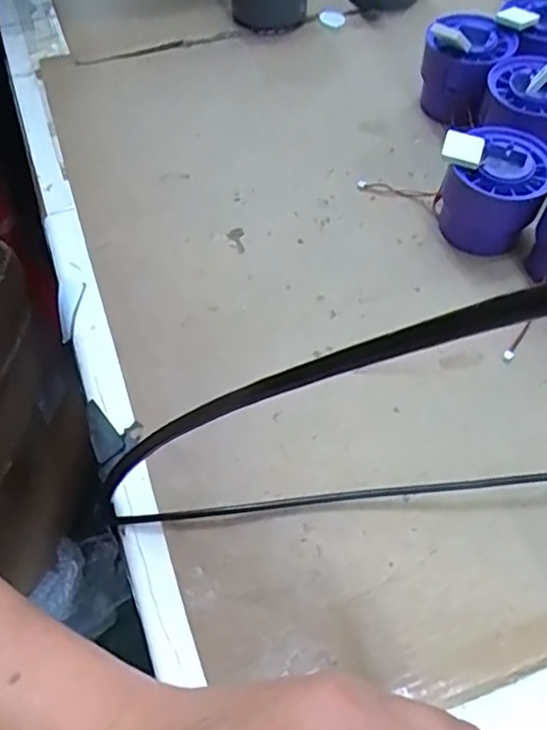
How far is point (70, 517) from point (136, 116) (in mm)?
715

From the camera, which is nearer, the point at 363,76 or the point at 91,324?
the point at 91,324

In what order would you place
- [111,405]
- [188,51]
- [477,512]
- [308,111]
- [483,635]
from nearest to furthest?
[483,635] < [477,512] < [111,405] < [308,111] < [188,51]

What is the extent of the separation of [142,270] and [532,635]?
0.855ft

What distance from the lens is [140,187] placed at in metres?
0.394

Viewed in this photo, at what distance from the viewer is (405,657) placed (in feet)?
0.805

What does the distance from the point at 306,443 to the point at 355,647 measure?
0.091m

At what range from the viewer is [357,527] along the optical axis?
27.4cm

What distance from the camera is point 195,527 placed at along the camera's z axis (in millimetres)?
274

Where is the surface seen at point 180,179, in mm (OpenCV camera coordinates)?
(-58, -116, 398)

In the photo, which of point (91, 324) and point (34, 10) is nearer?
point (91, 324)

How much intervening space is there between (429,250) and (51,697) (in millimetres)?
293

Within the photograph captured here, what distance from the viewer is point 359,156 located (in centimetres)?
40.9

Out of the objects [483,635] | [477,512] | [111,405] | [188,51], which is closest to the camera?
[483,635]

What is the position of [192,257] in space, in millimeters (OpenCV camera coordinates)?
(-46, -61, 363)

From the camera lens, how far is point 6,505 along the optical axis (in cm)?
93.4

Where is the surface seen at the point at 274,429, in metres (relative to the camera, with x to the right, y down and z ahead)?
(0.000, 0.030, 0.299)

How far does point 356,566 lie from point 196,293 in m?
0.169

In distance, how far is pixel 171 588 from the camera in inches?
10.30

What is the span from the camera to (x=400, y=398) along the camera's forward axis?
0.312m

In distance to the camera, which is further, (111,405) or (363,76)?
(363,76)

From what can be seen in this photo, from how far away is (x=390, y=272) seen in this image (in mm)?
359

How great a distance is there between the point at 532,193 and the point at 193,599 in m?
0.262
